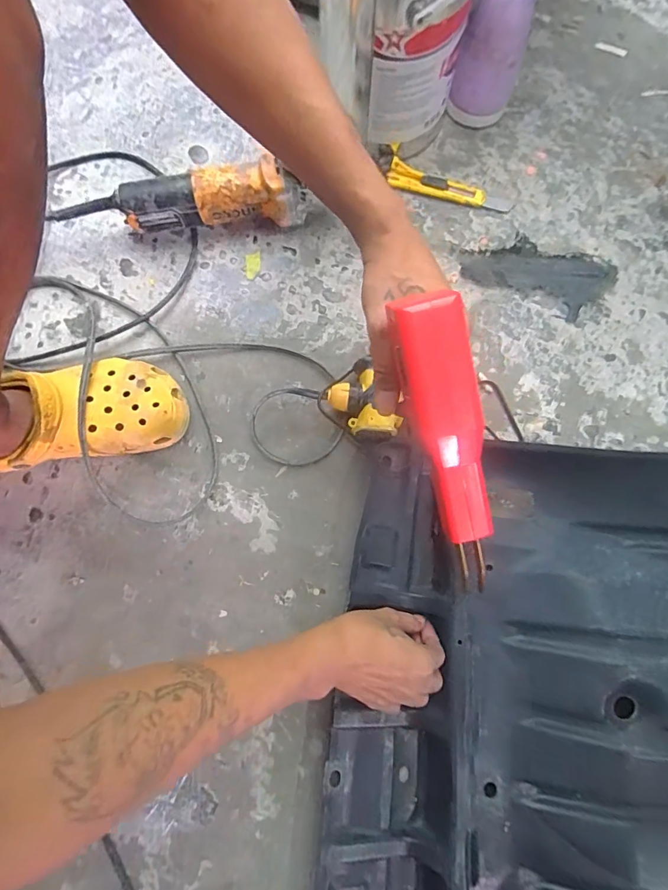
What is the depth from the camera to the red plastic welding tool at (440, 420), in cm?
29.5
